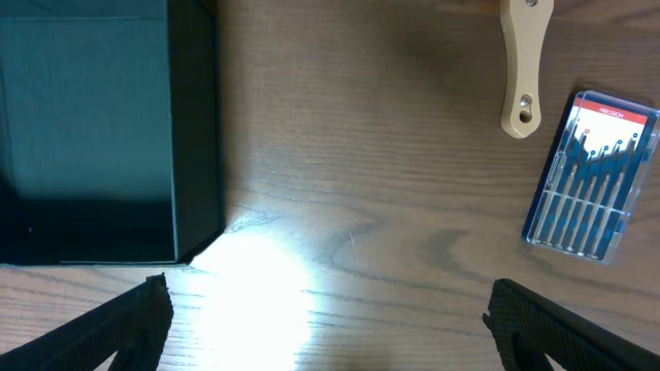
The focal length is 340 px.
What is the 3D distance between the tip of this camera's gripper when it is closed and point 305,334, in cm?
22.7

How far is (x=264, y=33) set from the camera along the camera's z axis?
272 mm

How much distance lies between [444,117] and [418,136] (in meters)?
0.027

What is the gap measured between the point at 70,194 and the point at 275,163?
0.178 metres

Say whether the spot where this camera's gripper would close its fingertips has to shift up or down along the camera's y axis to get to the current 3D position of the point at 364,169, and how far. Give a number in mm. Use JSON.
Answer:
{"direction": "up", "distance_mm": 47}

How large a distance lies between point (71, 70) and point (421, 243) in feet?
1.069

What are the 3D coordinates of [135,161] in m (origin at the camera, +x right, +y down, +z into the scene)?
(-0.161, -0.019, 0.280)

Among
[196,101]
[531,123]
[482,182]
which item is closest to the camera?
[196,101]

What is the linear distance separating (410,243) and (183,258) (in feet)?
0.594

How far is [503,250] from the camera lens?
289 mm

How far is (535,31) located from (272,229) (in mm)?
261

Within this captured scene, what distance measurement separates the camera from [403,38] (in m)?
0.272

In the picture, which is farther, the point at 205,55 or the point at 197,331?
the point at 197,331

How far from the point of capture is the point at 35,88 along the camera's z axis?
274 millimetres

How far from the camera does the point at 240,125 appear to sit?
27.9 centimetres

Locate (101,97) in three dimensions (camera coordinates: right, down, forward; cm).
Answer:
(-18.7, -7.2, 27.5)

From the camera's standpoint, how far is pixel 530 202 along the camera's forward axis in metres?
0.285

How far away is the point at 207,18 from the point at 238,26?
0.025 metres

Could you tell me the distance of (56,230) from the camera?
0.939 ft

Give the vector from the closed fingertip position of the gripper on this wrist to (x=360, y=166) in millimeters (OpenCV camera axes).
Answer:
(28, -50, 188)

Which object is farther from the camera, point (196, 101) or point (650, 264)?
point (650, 264)

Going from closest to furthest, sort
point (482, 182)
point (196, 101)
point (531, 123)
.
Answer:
point (196, 101)
point (531, 123)
point (482, 182)

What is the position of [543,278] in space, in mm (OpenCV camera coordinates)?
(191, 83, 291)

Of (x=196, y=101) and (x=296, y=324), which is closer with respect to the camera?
(x=196, y=101)

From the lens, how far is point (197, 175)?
0.782 feet

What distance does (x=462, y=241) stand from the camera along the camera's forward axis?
288 mm

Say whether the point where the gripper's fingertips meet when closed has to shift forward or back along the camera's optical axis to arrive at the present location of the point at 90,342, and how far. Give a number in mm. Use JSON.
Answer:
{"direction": "back", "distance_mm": 30}
